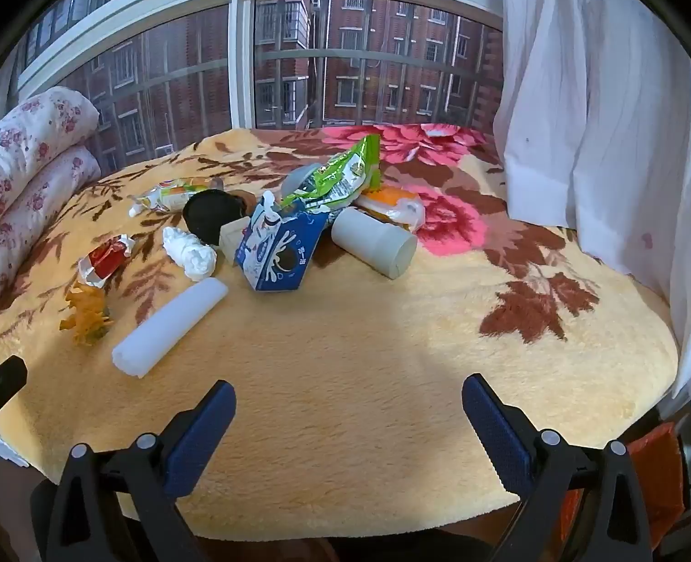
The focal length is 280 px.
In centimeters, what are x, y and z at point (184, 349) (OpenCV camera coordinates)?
(-12.5, 5.1, 18.7)

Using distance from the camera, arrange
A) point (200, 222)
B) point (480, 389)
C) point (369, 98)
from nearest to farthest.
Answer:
point (480, 389) < point (200, 222) < point (369, 98)

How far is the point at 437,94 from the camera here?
2.107 feet

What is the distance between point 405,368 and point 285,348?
88 mm

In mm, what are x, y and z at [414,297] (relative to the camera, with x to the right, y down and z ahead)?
(63, 15, 251)

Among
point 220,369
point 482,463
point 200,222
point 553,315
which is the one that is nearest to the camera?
point 482,463

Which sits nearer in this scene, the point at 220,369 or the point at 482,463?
the point at 482,463

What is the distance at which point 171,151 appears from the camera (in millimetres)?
678

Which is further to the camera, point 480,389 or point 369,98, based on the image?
point 369,98

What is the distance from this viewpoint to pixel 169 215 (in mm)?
342

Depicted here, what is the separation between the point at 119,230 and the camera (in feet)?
1.035

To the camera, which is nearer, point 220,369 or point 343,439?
point 343,439

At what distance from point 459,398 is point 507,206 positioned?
1.210 feet

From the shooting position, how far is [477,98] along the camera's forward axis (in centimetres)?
63.7

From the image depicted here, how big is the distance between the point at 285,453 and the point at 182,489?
9.0 cm

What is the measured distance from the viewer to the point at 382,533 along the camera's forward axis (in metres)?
0.102

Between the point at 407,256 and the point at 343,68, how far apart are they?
0.632m

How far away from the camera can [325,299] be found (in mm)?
249

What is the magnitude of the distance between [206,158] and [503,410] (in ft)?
2.035

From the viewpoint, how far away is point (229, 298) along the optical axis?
244mm

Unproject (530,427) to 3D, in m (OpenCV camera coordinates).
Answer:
(0.058, 0.045, 0.065)

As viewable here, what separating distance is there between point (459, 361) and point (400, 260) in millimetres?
113

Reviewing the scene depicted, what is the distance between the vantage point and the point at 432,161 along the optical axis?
509 millimetres
